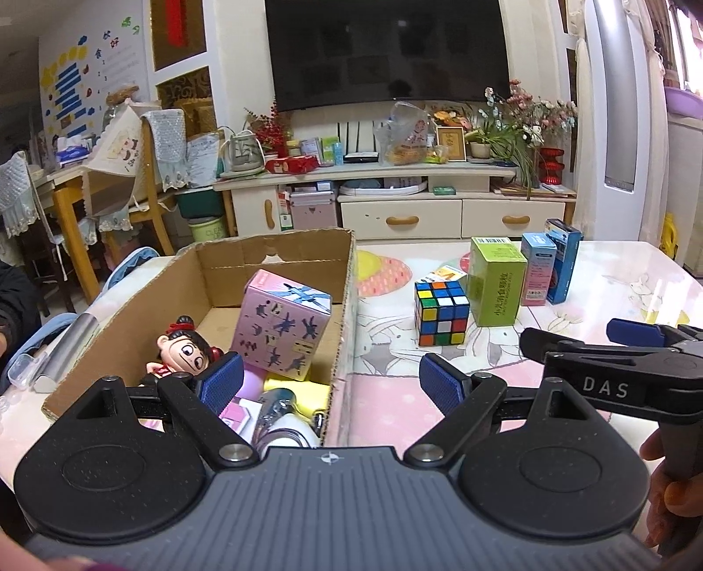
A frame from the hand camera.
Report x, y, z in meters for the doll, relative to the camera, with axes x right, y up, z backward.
[-0.136, -0.064, -0.269]
